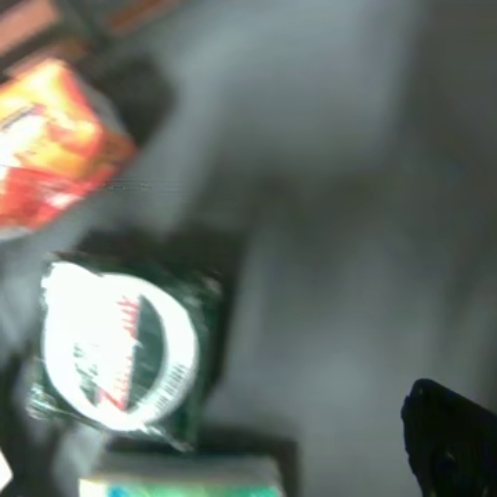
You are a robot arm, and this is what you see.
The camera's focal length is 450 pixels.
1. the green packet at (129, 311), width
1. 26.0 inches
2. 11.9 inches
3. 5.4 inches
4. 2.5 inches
4.
